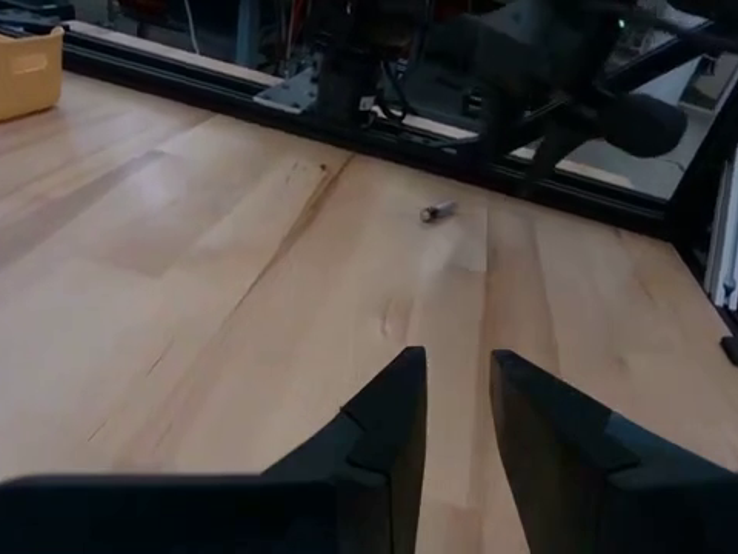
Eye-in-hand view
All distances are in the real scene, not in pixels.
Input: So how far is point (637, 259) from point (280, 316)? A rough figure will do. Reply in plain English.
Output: ~33 centimeters
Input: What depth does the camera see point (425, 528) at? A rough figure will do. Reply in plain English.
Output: Estimated at 19 centimeters.
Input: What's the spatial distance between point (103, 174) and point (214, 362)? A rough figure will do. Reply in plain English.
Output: They're about 20 centimeters apart.
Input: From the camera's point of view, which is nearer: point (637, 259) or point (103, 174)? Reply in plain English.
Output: point (103, 174)
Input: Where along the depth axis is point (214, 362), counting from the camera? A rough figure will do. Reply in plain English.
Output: I'd say 24 centimeters.
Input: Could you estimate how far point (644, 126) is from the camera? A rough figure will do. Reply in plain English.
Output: 30 centimeters from the camera.
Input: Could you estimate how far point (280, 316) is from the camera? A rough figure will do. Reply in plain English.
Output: Estimated at 27 centimeters.
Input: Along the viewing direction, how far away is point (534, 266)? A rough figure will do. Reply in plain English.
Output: The camera is 37 centimeters from point (534, 266).
